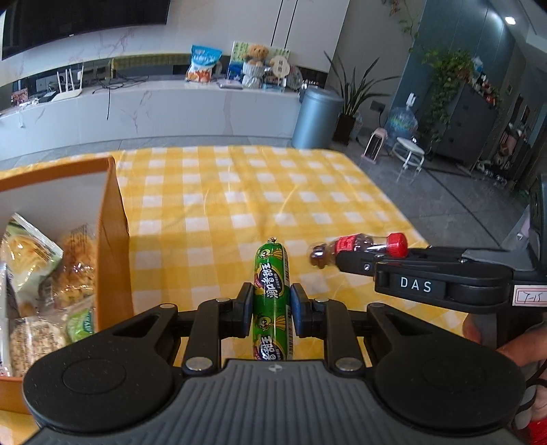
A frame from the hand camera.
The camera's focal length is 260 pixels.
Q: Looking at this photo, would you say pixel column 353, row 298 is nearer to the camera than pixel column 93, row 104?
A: yep
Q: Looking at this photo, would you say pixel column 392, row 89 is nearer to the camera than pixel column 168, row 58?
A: nope
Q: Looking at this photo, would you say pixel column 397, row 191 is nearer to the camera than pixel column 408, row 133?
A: yep
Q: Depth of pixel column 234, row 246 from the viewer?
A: 1.0 ft
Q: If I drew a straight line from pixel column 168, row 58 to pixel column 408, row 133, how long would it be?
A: 6.2 ft
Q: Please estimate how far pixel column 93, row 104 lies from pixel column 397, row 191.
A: 6.1 ft
